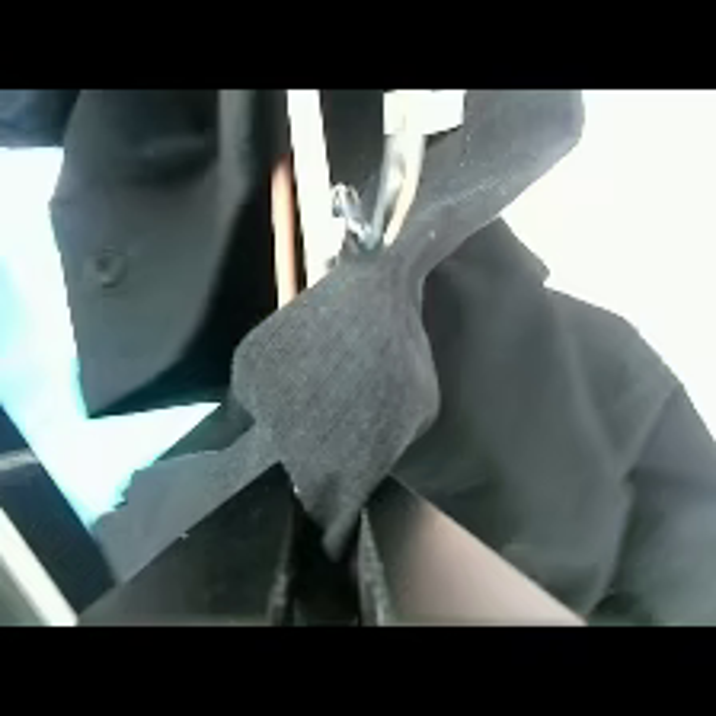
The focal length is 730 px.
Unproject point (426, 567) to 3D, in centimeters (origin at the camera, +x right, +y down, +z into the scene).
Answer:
(1.8, 2.6, 11.3)

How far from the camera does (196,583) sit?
107 millimetres

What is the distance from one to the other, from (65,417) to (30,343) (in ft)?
0.16

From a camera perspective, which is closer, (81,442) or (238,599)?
(238,599)

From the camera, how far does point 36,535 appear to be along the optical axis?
17.57 inches

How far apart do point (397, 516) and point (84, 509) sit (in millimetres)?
353

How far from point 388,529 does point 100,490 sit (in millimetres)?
346

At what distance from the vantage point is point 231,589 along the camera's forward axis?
10.8cm

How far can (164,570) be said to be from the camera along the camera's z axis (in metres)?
0.11

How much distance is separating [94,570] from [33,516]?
0.05m

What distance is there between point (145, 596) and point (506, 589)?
0.169ft

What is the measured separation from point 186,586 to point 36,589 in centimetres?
38.2

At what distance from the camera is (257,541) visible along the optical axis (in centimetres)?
12.5

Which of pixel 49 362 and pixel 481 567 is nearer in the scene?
pixel 481 567

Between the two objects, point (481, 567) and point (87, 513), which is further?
point (87, 513)

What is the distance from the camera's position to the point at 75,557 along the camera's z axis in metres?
0.45

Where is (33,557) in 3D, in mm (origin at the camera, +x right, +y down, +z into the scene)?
(-169, 98, 446)

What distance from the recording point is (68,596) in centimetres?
44.7

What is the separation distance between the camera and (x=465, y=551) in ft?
0.39

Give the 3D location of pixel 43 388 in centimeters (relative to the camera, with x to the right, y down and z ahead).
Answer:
(-16.3, -0.5, 44.6)

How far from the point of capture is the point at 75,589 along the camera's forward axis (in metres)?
0.45
